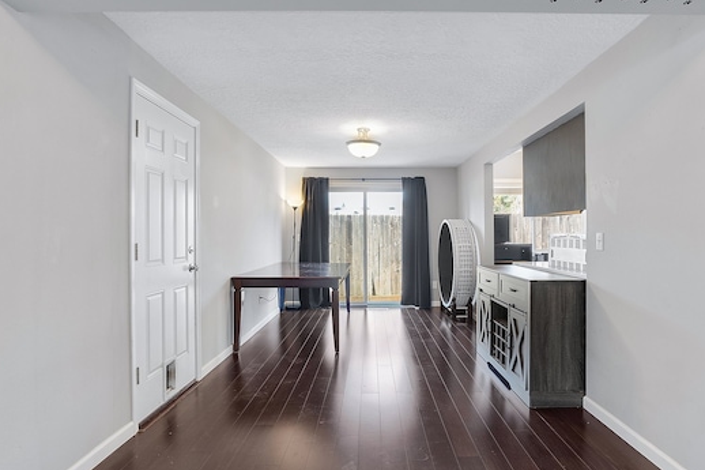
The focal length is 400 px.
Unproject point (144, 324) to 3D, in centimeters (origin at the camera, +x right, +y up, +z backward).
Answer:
(-132, -58, -262)

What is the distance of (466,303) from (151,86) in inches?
175

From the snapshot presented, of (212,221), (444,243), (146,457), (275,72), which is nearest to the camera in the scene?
(146,457)

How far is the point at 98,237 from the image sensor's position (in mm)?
2197

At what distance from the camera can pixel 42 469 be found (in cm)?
180

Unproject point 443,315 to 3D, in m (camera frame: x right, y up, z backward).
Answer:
(1.37, -1.21, -5.89)

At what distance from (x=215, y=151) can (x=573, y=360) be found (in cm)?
344

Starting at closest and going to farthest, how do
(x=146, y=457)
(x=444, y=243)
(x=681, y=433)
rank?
(x=681, y=433), (x=146, y=457), (x=444, y=243)

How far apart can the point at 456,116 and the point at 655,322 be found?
254cm

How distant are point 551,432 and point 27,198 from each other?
9.65 ft

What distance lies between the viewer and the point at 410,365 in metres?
3.58

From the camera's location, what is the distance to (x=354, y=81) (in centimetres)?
302

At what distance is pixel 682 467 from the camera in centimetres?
178

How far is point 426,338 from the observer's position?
179 inches

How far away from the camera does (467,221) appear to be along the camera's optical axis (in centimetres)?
577

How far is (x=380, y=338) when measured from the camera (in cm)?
455

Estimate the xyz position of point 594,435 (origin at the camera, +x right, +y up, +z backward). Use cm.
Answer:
(144, -119, -227)

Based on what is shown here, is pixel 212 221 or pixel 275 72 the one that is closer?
pixel 275 72

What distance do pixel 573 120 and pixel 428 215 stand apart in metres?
3.62

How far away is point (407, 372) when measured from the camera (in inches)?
134

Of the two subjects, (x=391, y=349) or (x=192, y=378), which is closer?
(x=192, y=378)

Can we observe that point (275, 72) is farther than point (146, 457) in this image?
Yes

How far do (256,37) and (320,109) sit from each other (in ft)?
4.30
